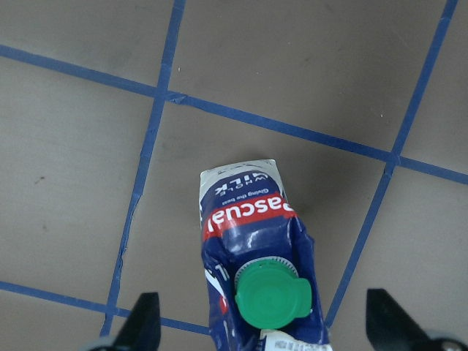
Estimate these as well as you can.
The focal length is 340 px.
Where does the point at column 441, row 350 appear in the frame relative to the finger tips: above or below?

Below.

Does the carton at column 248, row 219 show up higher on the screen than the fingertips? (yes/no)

Yes.

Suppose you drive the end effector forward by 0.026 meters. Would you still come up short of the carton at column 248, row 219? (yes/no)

No.

